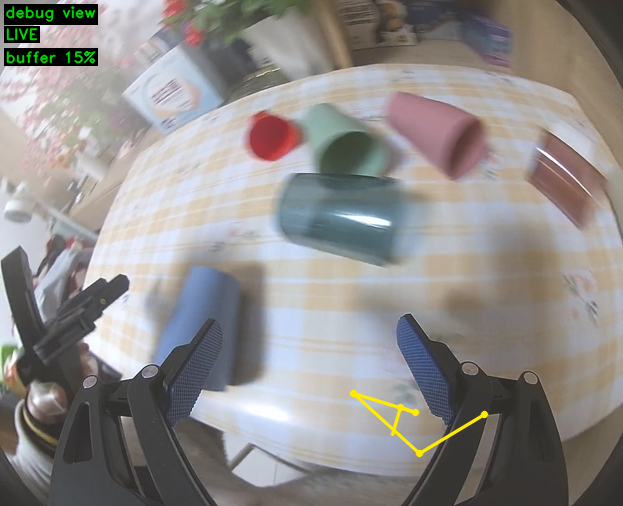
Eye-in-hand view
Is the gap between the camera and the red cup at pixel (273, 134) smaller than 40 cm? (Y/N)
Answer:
Y
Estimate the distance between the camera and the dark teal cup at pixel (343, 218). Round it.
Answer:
Approximately 17 cm.
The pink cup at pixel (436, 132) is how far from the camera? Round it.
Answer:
That's 17 cm.
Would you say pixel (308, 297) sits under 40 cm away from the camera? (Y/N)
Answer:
Y
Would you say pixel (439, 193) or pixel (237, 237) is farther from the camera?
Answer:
That's pixel (237, 237).
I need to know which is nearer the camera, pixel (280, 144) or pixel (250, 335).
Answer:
Pixel (250, 335) is the nearer one.
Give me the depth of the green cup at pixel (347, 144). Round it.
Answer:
Maybe 24 cm.
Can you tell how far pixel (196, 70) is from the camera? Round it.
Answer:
Estimated at 43 cm.
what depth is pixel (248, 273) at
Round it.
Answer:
It's roughly 25 cm from the lens.
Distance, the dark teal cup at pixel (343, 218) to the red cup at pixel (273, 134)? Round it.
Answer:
I'd say 20 cm.
